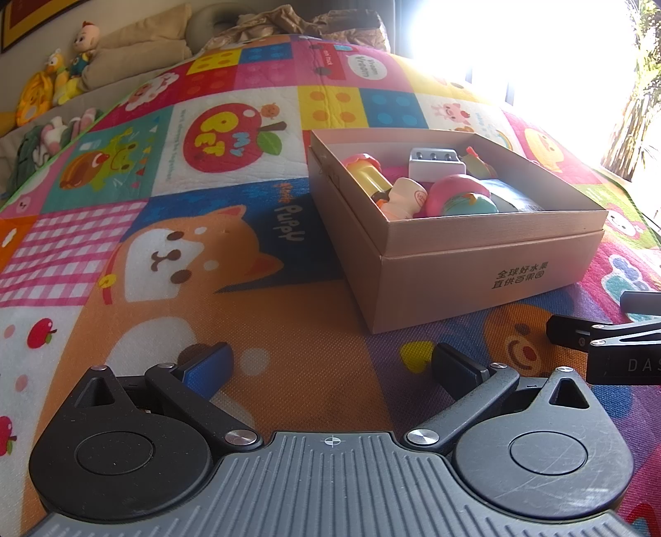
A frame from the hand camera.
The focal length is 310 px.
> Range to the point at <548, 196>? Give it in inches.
8.7
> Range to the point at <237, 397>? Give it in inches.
5.3
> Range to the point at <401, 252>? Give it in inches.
5.3
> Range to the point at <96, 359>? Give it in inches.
5.6
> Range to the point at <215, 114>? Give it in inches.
15.1
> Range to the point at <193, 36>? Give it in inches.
32.0
